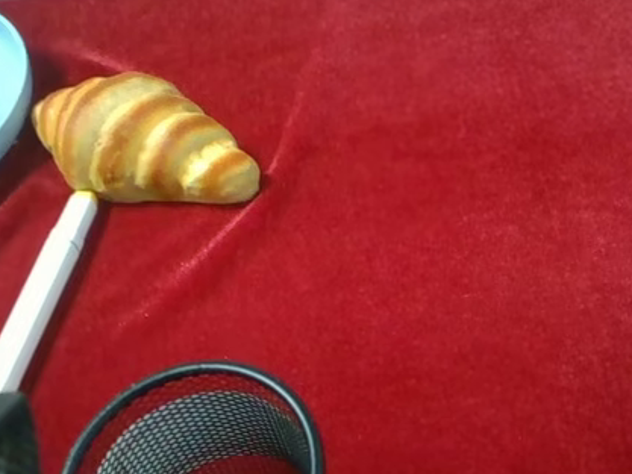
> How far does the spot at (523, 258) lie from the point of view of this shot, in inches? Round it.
around 18 in
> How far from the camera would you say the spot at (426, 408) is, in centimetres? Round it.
around 41 cm
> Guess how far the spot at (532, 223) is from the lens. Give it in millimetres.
around 476 mm
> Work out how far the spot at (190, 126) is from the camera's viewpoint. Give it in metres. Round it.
around 0.50 m
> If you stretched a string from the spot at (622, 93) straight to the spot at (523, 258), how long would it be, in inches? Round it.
around 6 in
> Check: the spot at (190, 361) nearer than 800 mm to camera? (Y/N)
Y
